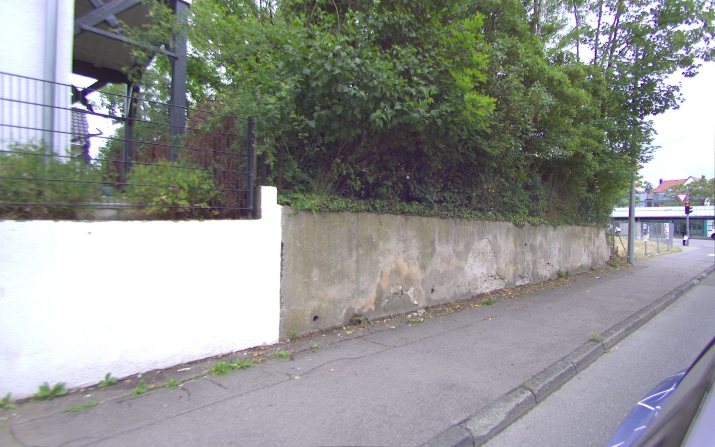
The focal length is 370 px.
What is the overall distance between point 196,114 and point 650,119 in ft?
46.9

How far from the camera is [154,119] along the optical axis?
361 cm

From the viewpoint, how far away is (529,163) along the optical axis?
9469 millimetres

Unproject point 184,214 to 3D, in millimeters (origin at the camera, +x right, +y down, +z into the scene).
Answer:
(-1828, -46, 4023)

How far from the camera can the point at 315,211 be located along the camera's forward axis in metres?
4.67

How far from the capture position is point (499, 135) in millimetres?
6821

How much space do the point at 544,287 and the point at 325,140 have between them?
6.09 metres

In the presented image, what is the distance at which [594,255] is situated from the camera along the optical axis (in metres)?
11.8

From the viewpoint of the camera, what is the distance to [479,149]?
7.13 meters

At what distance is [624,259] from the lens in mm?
13011

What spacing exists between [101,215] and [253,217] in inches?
62.3

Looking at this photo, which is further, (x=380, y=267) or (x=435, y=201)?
(x=435, y=201)

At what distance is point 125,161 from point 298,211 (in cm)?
555

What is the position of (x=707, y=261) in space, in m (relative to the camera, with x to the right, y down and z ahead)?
(13.37, 1.53, 13.94)

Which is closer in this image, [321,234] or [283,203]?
[283,203]

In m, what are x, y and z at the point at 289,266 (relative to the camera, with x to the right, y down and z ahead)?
(-0.76, 0.55, 4.44)

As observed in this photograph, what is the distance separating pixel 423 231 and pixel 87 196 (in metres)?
4.62

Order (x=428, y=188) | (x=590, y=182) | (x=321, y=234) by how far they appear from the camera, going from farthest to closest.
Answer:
(x=590, y=182) > (x=428, y=188) > (x=321, y=234)

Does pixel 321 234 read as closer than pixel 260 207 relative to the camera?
No

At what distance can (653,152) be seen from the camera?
485 inches

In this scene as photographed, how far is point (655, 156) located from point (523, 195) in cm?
764

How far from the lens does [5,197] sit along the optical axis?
3.25m

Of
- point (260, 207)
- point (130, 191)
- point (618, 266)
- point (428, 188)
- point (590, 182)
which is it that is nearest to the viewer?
point (130, 191)
